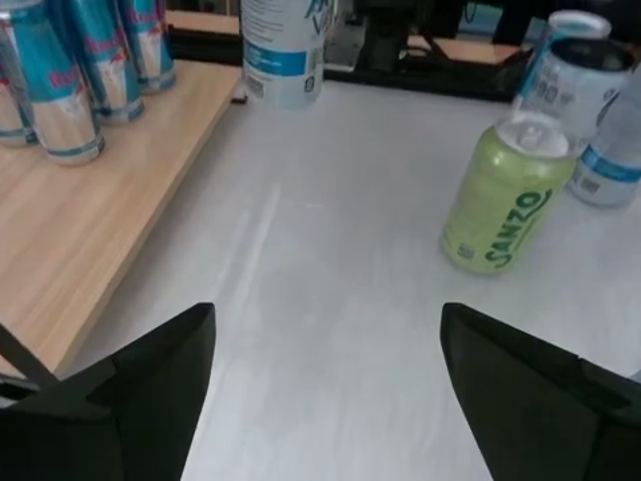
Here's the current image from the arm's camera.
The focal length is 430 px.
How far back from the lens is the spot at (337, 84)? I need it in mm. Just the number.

576

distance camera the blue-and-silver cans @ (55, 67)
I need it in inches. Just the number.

12.2

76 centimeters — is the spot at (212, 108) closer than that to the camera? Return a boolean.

True

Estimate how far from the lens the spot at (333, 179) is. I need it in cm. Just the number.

44.5

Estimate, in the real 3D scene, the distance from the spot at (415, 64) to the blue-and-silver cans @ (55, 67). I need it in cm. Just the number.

43.4

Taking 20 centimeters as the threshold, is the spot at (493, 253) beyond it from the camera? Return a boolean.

True

